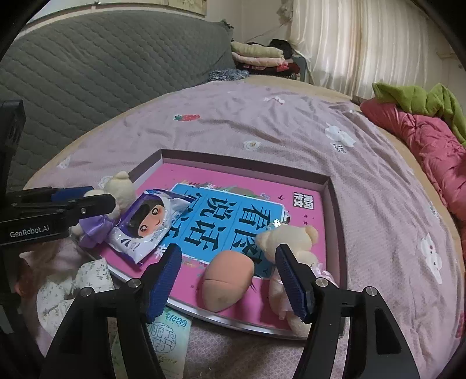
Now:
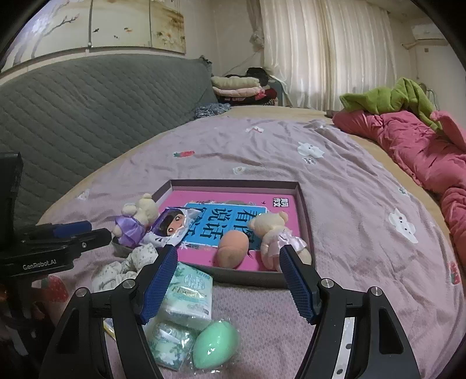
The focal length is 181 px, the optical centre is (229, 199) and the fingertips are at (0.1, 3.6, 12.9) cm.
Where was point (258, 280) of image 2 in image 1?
[259, 332]
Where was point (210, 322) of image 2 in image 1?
out of view
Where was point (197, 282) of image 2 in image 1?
[165, 336]
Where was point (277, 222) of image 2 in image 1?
[302, 245]
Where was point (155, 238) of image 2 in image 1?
[121, 240]
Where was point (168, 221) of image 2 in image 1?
[142, 214]
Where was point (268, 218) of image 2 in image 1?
[289, 236]
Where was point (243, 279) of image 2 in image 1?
[237, 327]
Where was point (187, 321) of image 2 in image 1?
out of view
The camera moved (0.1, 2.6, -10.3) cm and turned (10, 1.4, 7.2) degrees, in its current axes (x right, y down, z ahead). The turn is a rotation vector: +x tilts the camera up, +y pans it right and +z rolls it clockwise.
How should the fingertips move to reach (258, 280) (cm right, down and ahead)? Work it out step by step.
Same point in image 1: (259, 332)
Lens distortion: too large to triangulate
Depth ≈ 19.5 cm
Right of the camera ≈ 3.4 cm
Down from the camera ≈ 9.5 cm
From the fingertips = (right, down, depth) - fingertips = (3.4, 9.5, 19.5) - (0.1, 3.6, 12.9) = (3.3, 5.9, 6.6) cm
Between the fingers? no
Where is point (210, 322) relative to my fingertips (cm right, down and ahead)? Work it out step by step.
Same point in image 1: out of view, so can't triangulate
Depth ≈ 13.9 cm
Right of the camera ≈ -1.8 cm
Down from the camera ≈ 11.4 cm
From the fingertips = (right, down, depth) - fingertips = (-1.8, 11.4, 13.9) - (0.1, 3.6, 12.9) = (-1.9, 7.8, 1.0) cm
Between the fingers? no
